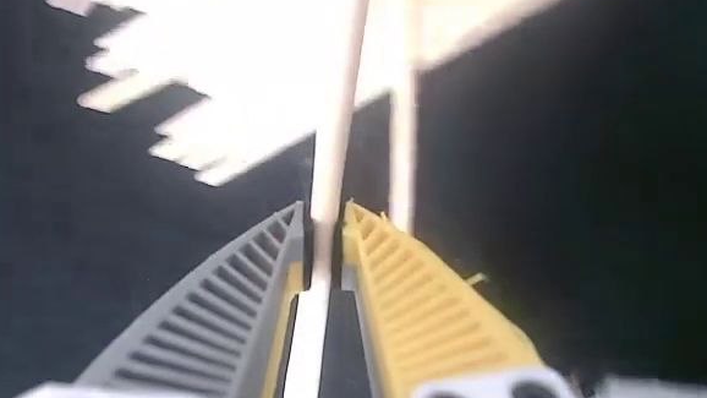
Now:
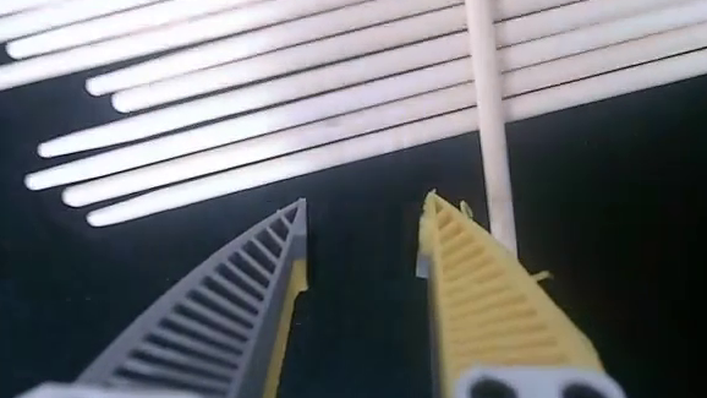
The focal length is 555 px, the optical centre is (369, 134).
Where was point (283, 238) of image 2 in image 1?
on the gripper
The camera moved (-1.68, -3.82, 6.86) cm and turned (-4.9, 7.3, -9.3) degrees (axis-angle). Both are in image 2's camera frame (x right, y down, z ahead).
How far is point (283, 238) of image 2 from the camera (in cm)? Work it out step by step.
Same point in image 1: it moves with the camera, so can't triangulate
Estimated depth ≈ 11.8 cm
